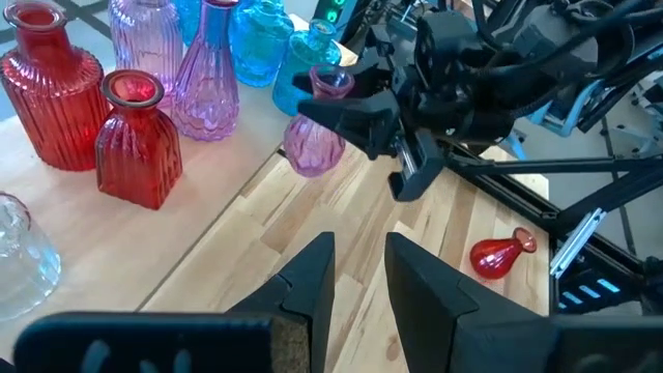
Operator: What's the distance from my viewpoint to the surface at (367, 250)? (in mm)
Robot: 527 millimeters.
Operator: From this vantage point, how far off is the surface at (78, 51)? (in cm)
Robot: 23.6 centimeters.
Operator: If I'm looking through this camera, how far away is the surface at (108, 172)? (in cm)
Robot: 26.0 centimeters.
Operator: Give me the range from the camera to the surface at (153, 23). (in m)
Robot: 0.297 meters.
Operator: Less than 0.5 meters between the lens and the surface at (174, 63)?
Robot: Yep.
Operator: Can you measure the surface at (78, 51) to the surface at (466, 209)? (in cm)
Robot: 63.5 centimeters.
